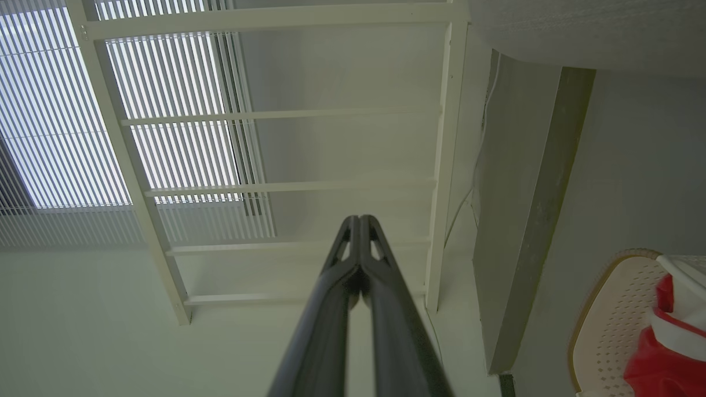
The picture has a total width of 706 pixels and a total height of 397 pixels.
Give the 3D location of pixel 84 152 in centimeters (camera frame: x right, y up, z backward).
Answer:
(-98.8, 16.9, -100.1)

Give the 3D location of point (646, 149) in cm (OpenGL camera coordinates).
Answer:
(46.9, 7.9, -43.2)

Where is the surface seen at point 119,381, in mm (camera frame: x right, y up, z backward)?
(-770, -606, -883)

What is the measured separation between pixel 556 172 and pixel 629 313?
1.014 feet

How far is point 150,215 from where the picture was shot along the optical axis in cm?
82.2

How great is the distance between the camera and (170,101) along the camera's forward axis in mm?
810

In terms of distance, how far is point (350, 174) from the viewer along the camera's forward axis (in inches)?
40.38

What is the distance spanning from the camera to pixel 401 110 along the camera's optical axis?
2.287ft

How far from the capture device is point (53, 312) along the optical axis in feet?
3.28

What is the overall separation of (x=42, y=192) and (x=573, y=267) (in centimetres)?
180.0

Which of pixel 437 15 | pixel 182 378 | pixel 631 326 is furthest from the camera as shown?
pixel 182 378

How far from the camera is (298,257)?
1032mm

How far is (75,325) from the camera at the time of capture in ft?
3.20

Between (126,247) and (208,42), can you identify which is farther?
(126,247)

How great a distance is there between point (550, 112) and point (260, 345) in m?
1.03

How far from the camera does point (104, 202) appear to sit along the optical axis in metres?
1.09

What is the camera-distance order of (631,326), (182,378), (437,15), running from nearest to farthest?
(631,326) → (437,15) → (182,378)

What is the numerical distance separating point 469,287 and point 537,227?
1.273ft

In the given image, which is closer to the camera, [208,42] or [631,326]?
[631,326]

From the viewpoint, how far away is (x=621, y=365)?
1.371ft

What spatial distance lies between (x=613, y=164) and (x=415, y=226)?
63.7 centimetres

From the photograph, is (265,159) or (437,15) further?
(265,159)

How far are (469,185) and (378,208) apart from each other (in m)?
0.34
